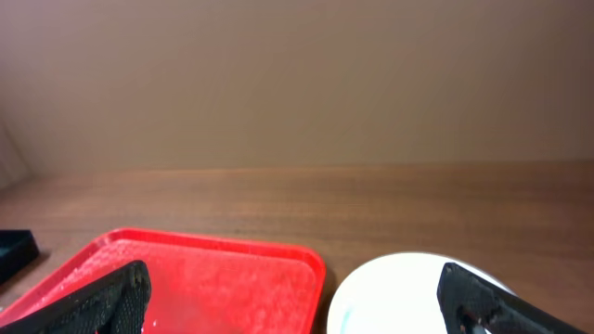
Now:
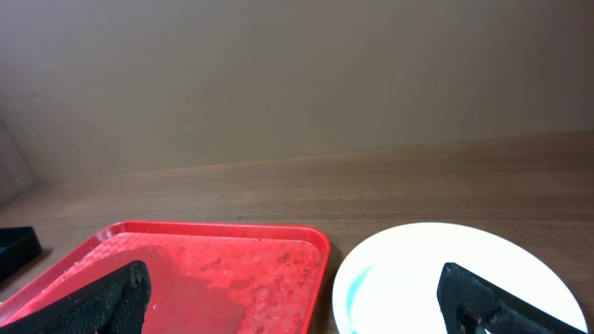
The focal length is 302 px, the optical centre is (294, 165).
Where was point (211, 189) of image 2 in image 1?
[209, 197]
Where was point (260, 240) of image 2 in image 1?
[257, 258]
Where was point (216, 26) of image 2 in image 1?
[221, 36]
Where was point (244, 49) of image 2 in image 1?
[248, 61]
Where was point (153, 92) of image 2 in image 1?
[154, 95]
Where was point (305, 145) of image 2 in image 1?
[303, 156]
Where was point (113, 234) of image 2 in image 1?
[112, 240]
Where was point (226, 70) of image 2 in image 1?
[229, 80]
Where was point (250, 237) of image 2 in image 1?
[248, 253]
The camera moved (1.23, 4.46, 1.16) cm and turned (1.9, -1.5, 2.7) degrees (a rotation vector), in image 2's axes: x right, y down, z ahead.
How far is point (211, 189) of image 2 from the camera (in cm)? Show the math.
In image 1: (209, 197)
Lens distortion: small
Without the rotation = (209, 197) rotated by (-1.9, 1.5, -2.7) degrees = (219, 211)
Shift in y = 211 - 189 = 22 px
Pixels from centre = 211 - 165 = 46 px
Depth = (focal length × move down - pixels from centre × move ahead) / shift = (302 × 4.46 - 46 × 1.16) / 22 = (1346.92 - 53.36) / 22 = 1293.56 / 22 = 58.8 cm
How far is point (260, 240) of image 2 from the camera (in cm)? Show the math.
In image 1: (257, 258)
Lens distortion: small
Without the rotation = (257, 258) rotated by (-1.9, 1.5, -2.7) degrees = (269, 270)
Shift in y = 270 - 240 = 30 px
Pixels from centre = 270 - 165 = 105 px
Depth = (focal length × move down - pixels from centre × move ahead) / shift = (302 × 4.46 - 105 × 1.16) / 30 = (1346.92 - 121.8) / 30 = 1225.12 / 30 = 40.8 cm
